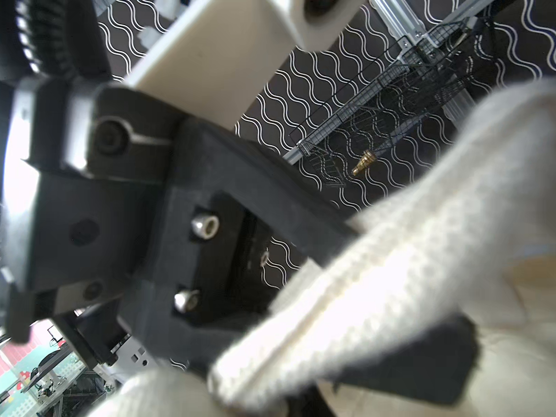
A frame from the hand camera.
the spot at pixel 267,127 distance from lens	58.7cm.
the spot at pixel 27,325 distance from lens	5.3cm.
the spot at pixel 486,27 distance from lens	50.6cm.
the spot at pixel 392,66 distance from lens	59.8cm.
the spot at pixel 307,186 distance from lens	6.6cm.
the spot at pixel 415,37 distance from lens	58.7cm.
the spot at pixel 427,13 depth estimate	56.1cm.
